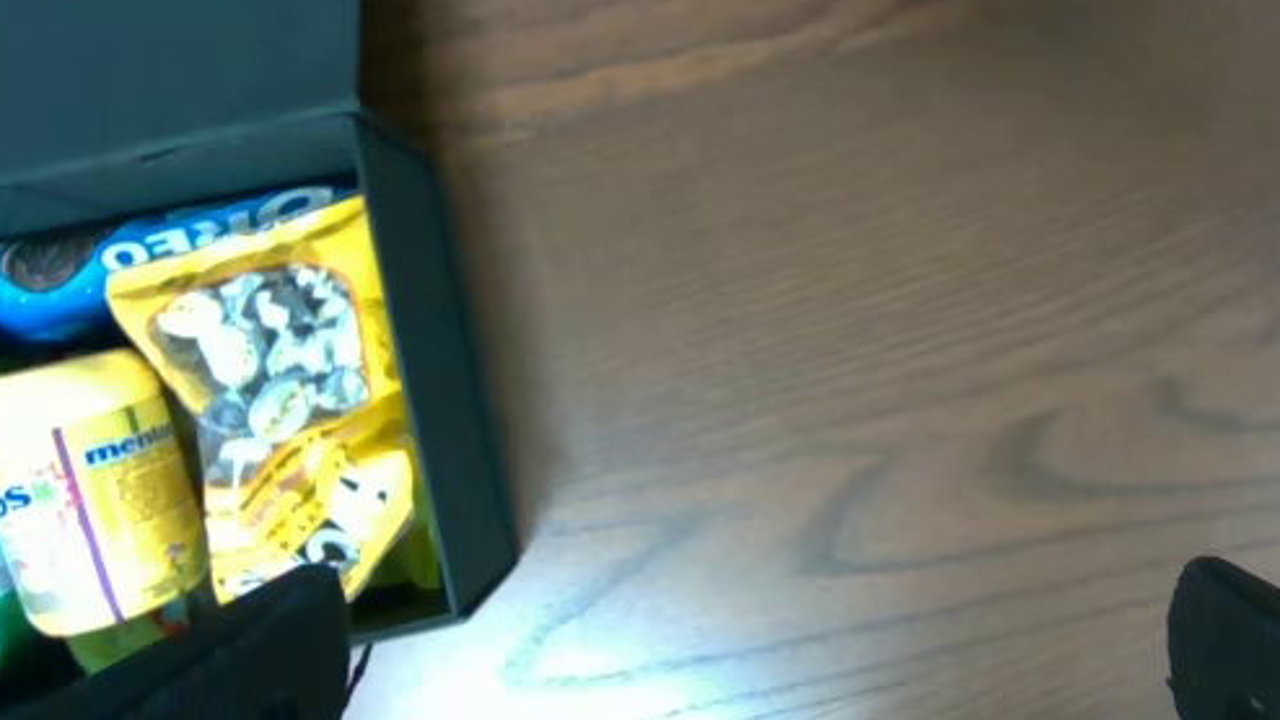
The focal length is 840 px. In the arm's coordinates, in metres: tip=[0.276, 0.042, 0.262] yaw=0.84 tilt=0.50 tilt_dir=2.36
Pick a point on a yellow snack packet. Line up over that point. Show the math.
Yellow snack packet: at (250, 314)
Going straight down, the gripper lands at: (731, 444)
Gap right in the image ≈ -0.176 m
Gap up in the image ≈ 0.050 m
Image right, in the arm's axes = (cos(yaw), sin(yaw)) = (cos(0.84), sin(0.84)) = (0.667, 0.745)
Image up, in the arm's axes = (-sin(yaw), cos(yaw)) = (-0.745, 0.667)
Move = gap right · image right + gap up · image up = -0.176 · (0.667, 0.745) + 0.050 · (-0.745, 0.667) = (-0.155, -0.098) m
New position = tip + move = (0.276, 0.042) + (-0.155, -0.098) = (0.121, -0.056) m
Distance to move = √((-0.155)² + (-0.098)²) = 0.183 m
Already lined up (within 0.02 m)? 0.183 ≥ 0.02, so no
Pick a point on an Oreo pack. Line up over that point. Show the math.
Oreo pack: at (24, 306)
Going straight down, the gripper lands at: (731, 444)
Gap right in the image ≈ -0.270 m
Gap up in the image ≈ 0.053 m
Image right, in the arm's axes = (cos(yaw), sin(yaw)) = (cos(0.84), sin(0.84)) = (0.667, 0.745)
Image up, in the arm's axes = (-sin(yaw), cos(yaw)) = (-0.745, 0.667)
Move = gap right · image right + gap up · image up = -0.270 · (0.667, 0.745) + 0.053 · (-0.745, 0.667) = (-0.220, -0.166) m
New position = tip + move = (0.276, 0.042) + (-0.220, -0.166) = (0.056, -0.124) m
Distance to move = √((-0.220)² + (-0.166)²) = 0.276 m
Already lined up (within 0.02 m)? 0.276 ≥ 0.02, so no
